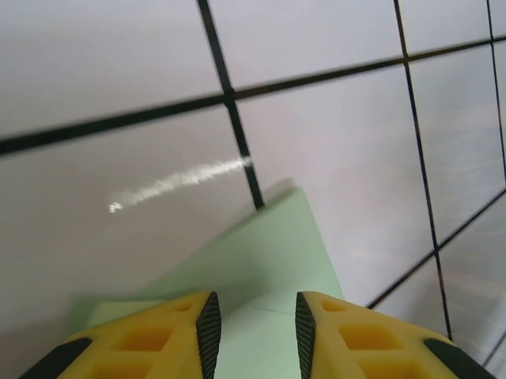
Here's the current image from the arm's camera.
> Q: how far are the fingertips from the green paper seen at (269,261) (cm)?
1.7 centimeters
